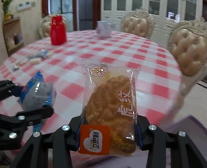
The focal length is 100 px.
Need depth of the blue packet located at (36, 94) from the camera.
a) 219 millimetres
b) 400 millimetres
c) 121 millimetres
d) 66 millimetres
c

distance the red bottle located at (58, 30) and the point at (32, 52)
a) 487 millimetres
b) 258 millimetres
b

Report the depth value at the white mug located at (103, 28).
a) 725 millimetres
b) 159 millimetres
c) 74 millimetres
d) 339 millimetres
a

